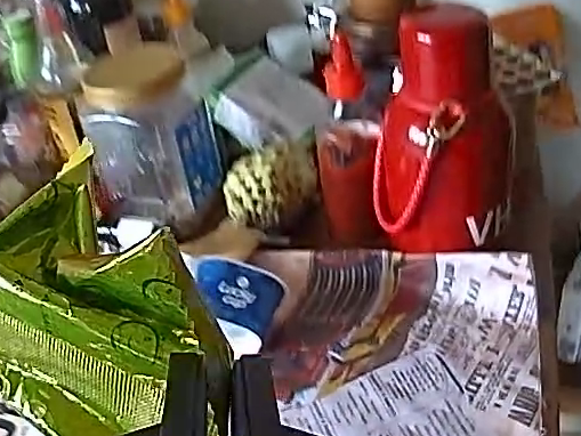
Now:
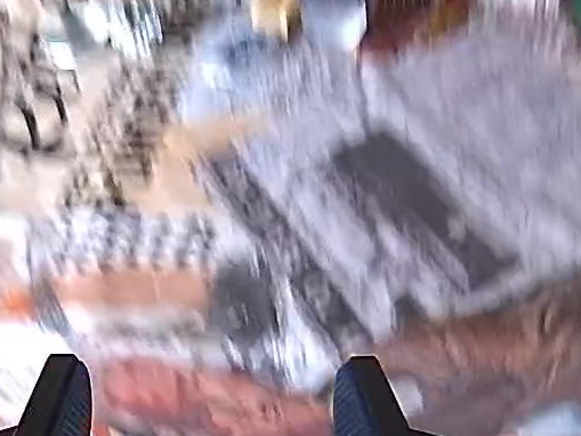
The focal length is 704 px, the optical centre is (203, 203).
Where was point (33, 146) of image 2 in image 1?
out of view
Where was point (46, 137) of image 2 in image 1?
out of view
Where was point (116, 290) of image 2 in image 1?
out of view
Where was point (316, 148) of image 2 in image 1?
out of view
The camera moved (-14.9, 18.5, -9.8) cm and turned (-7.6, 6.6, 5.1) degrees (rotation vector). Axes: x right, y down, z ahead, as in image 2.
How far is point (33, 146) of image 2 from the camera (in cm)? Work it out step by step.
In image 1: out of view, so can't triangulate
Estimated depth ≈ 58.4 cm
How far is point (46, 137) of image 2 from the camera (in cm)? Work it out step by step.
In image 1: out of view, so can't triangulate
Estimated depth ≈ 58.9 cm
